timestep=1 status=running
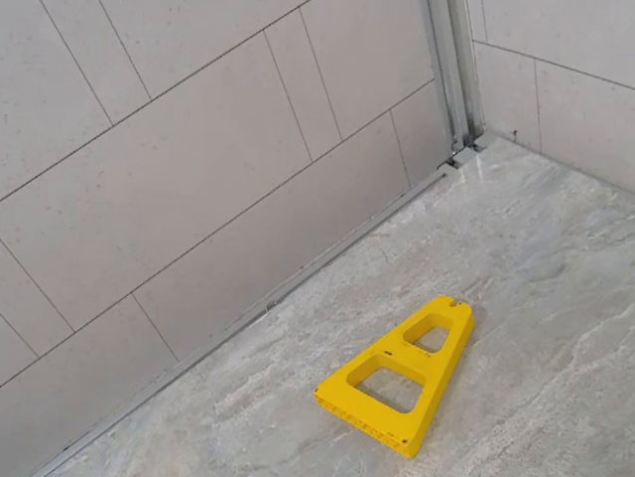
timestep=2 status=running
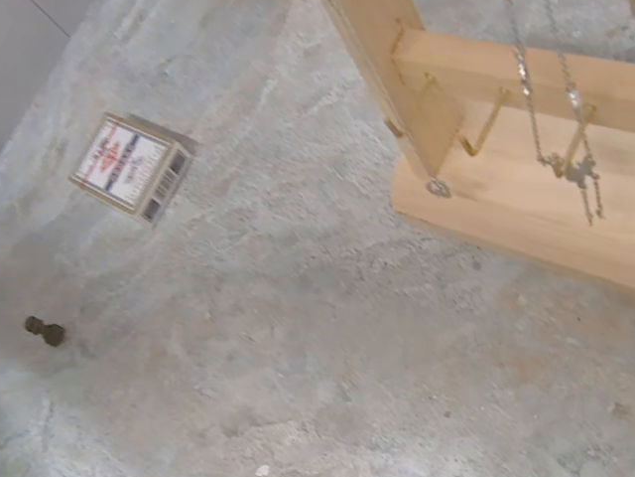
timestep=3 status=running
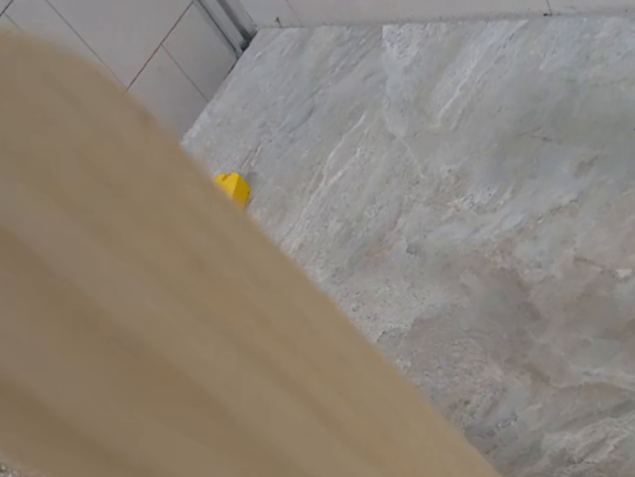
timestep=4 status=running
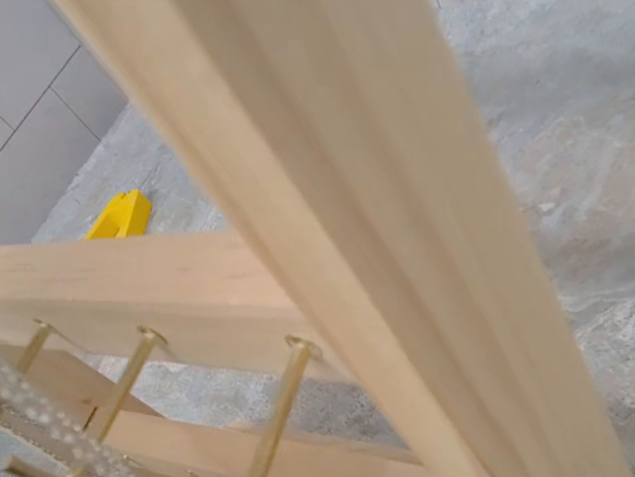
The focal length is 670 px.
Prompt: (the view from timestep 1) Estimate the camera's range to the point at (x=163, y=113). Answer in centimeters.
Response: ~60.7 cm

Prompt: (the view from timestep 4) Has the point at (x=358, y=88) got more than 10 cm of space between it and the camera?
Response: no

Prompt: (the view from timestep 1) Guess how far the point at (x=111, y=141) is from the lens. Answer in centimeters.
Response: ~59.4 cm

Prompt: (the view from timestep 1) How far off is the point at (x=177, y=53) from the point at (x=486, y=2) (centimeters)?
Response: ~28.2 cm

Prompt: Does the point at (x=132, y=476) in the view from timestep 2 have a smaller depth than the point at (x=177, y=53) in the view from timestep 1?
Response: yes

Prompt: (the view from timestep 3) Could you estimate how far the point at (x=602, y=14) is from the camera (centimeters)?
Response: ~49.0 cm

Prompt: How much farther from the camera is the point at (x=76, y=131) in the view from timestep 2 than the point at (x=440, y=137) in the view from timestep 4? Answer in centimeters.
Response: 54.2 cm

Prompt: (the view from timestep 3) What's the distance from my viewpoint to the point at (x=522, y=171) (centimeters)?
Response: ~43.2 cm

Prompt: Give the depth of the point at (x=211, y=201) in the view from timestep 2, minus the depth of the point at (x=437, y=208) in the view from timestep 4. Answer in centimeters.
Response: 42.8 cm

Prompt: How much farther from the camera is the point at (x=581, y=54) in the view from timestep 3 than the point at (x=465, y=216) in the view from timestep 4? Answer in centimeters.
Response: 37.4 cm

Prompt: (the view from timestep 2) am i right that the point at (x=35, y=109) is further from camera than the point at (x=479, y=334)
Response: yes

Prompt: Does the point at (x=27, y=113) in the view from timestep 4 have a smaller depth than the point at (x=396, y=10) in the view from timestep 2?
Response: no

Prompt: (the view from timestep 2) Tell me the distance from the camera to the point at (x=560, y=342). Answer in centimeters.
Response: ~34.0 cm

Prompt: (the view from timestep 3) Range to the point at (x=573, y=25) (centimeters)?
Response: ~48.5 cm

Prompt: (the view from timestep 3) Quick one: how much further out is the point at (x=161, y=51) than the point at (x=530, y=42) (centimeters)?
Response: ~30.5 cm

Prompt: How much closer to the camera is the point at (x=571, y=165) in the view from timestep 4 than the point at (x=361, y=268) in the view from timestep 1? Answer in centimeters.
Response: 26.6 cm

